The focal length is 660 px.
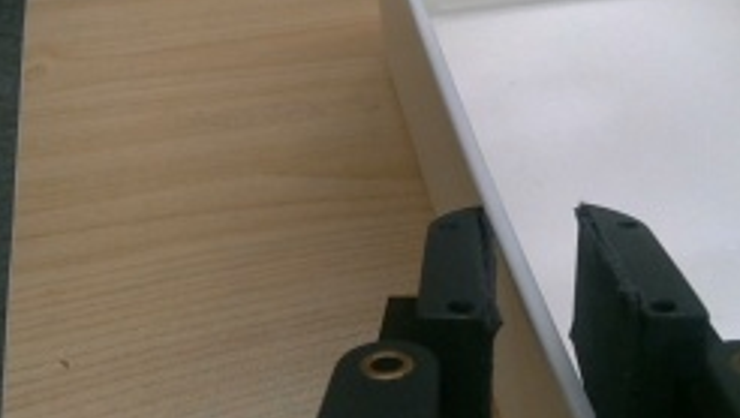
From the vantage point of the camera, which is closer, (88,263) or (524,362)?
(524,362)

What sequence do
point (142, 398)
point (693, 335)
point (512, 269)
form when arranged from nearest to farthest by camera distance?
point (693, 335) < point (512, 269) < point (142, 398)

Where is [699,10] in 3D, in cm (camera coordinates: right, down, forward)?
(14.1, -8.6, 26.5)

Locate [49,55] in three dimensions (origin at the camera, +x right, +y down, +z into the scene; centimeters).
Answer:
(-11.4, -5.5, 25.6)

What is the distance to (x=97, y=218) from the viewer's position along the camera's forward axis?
0.216 meters

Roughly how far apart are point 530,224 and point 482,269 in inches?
5.14

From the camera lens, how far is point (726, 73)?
0.798 feet

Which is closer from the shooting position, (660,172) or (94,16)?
(660,172)

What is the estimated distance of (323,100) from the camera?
242mm

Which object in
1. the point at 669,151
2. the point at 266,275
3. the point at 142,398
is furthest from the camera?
the point at 669,151

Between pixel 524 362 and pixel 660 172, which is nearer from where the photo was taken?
pixel 524 362

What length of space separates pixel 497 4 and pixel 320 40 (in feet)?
0.244

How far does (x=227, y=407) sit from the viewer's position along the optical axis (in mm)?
180

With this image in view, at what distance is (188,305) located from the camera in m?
0.198

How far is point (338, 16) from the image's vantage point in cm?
26.7

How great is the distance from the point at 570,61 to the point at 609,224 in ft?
0.582

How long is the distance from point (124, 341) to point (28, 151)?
3.15 inches

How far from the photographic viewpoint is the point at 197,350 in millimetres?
190

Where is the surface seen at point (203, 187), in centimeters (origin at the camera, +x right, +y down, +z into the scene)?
(-5.3, -0.7, 22.1)

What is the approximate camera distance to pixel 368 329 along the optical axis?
0.628 feet

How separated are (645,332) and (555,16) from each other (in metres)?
0.222

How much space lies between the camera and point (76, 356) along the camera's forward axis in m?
0.190

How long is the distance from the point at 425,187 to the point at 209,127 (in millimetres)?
78
